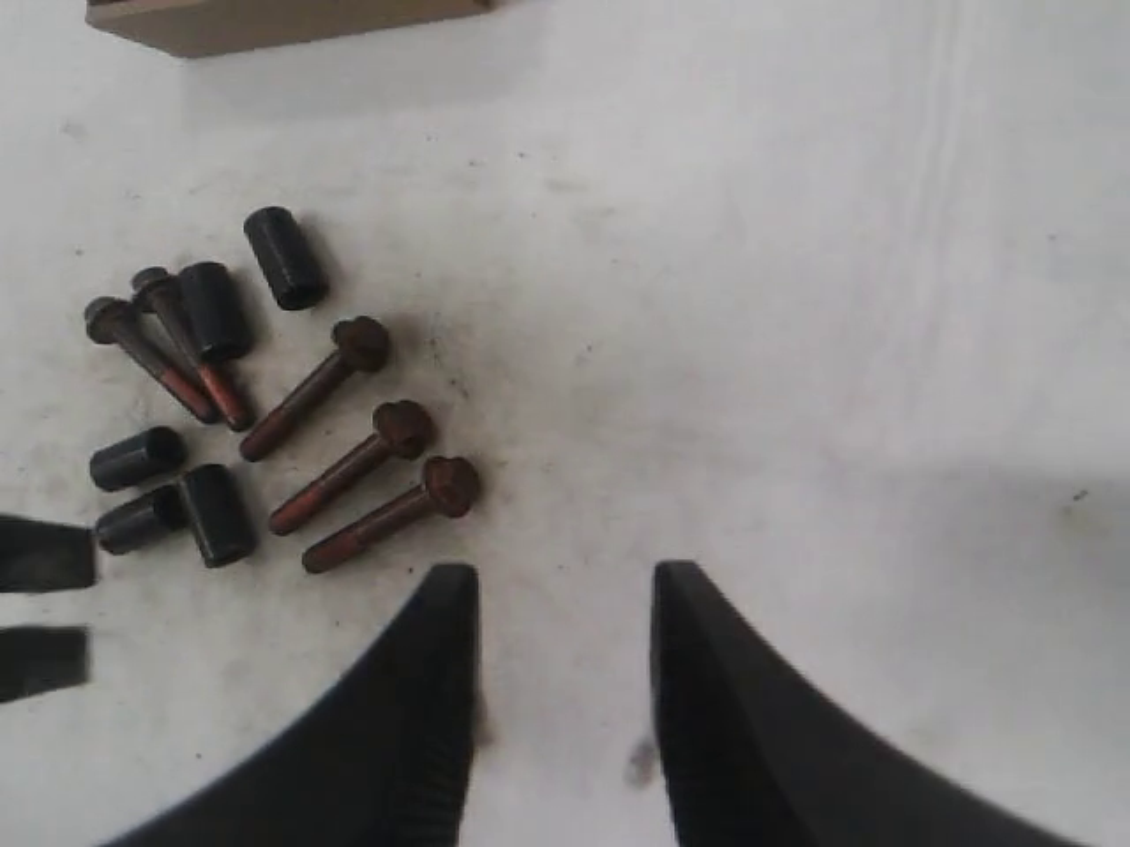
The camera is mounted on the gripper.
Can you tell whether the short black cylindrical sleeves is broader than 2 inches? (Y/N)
N
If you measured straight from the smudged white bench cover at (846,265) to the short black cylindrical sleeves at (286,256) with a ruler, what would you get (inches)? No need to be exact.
~7 inches
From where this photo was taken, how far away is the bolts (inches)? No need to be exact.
~11 inches
